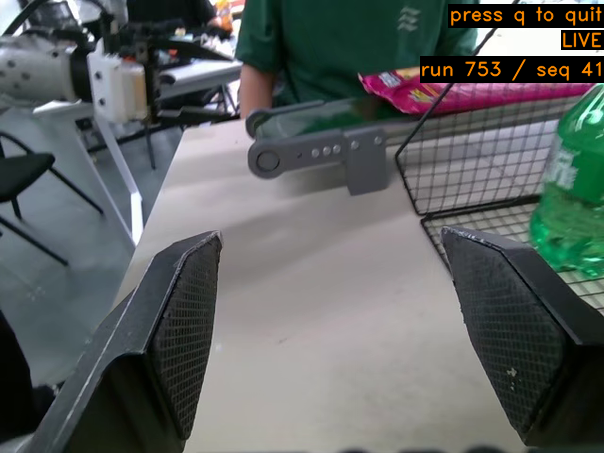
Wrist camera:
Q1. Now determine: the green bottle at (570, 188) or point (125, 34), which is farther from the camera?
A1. point (125, 34)

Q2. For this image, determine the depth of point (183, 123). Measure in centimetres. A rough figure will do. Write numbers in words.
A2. forty-two centimetres

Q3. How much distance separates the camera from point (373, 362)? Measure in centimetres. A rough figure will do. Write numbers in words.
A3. twenty-three centimetres

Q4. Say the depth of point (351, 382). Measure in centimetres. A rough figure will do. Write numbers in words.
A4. twenty-two centimetres

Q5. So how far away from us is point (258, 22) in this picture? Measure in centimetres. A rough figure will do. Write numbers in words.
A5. seventy-nine centimetres

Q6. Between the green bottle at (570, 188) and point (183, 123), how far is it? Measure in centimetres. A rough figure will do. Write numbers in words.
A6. thirty-six centimetres

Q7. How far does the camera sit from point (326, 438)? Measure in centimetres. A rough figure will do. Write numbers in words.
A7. twenty centimetres

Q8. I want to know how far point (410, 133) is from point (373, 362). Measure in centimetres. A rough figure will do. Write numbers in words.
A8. twenty-four centimetres

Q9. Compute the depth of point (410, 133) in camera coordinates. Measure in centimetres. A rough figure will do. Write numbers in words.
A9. thirty-eight centimetres

